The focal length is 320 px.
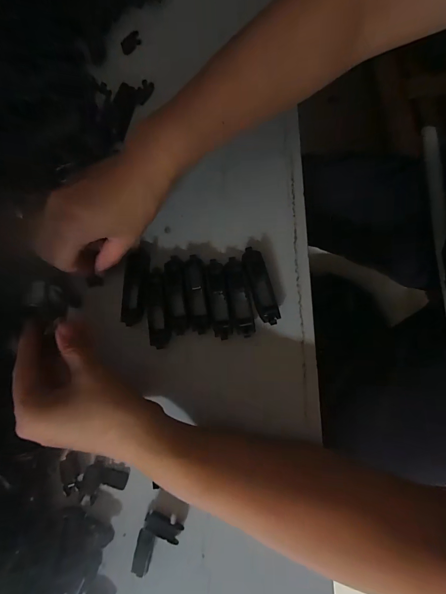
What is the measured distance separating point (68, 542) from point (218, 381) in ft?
0.535

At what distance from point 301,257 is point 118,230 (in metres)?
0.164

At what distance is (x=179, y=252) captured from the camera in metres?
0.312

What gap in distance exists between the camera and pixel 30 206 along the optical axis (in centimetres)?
32.9

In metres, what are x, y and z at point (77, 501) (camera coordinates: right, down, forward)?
(-0.114, 0.161, 0.251)

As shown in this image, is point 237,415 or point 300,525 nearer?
point 300,525

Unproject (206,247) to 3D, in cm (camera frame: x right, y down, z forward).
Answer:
(-1.6, -4.8, 31.3)

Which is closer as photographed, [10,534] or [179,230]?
[10,534]

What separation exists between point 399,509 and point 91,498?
0.218 m

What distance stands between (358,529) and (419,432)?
23.3cm

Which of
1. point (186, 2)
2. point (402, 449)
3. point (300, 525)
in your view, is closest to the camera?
point (300, 525)

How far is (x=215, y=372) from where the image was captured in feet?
0.931

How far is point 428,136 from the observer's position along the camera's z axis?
42.4 centimetres

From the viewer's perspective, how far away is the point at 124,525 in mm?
247

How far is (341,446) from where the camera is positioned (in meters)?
0.388

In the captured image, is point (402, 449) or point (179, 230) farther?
point (402, 449)

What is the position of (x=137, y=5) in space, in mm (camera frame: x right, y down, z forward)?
(-109, -374, 420)

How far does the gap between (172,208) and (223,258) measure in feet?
0.250

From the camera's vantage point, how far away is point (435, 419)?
0.372m

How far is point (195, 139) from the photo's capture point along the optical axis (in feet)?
0.785

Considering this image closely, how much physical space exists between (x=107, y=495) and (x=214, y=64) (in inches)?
13.36

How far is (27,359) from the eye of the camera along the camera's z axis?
224mm

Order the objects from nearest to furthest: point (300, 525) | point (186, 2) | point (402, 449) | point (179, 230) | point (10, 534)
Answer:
1. point (300, 525)
2. point (10, 534)
3. point (179, 230)
4. point (402, 449)
5. point (186, 2)
